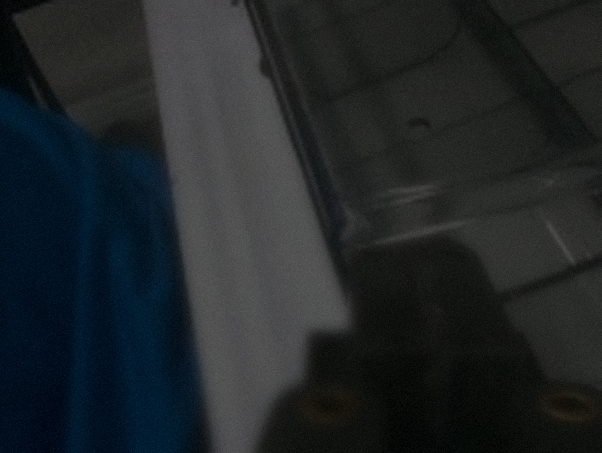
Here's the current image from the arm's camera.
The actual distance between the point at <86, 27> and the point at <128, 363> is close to 1.50 metres.
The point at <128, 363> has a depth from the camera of 0.22 metres.
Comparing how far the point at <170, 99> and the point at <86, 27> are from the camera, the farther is the point at <86, 27>.
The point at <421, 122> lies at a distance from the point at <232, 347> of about 0.09 metres.
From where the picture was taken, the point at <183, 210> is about 0.21 metres away.
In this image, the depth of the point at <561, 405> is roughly 0.07 metres.
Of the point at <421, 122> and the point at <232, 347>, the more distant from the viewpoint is the point at <421, 122>.
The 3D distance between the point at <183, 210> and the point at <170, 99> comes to 0.06 metres.
